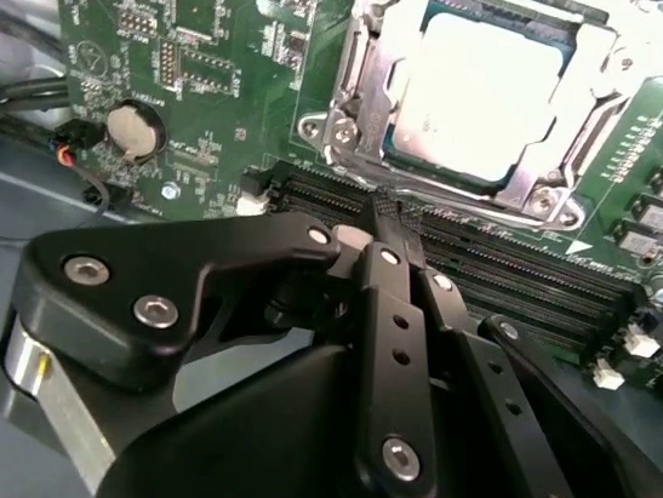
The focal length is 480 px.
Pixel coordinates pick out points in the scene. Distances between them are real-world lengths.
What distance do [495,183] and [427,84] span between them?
40 millimetres

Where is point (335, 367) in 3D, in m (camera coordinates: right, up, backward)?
(0.001, -0.021, -0.083)

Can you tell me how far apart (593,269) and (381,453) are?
14.2 cm

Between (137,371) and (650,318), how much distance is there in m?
0.16

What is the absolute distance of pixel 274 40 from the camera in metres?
0.15

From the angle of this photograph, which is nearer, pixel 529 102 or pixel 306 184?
pixel 529 102

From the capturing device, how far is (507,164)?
0.15 m

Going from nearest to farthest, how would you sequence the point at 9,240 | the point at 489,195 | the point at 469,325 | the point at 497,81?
the point at 469,325, the point at 497,81, the point at 489,195, the point at 9,240

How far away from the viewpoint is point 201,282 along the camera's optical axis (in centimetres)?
8.2

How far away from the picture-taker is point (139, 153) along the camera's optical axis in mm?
188

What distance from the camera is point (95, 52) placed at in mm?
175

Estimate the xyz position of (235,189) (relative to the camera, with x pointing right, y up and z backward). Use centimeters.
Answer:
(-3.8, 2.4, -19.3)

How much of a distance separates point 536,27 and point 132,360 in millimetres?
127

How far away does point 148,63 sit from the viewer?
0.564ft

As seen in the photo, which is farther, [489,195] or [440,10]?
[489,195]

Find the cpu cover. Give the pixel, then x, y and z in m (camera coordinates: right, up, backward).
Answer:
(370, 84), at (0.012, 0.051, -0.148)

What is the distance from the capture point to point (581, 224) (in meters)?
0.16

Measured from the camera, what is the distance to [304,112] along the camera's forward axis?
0.17m
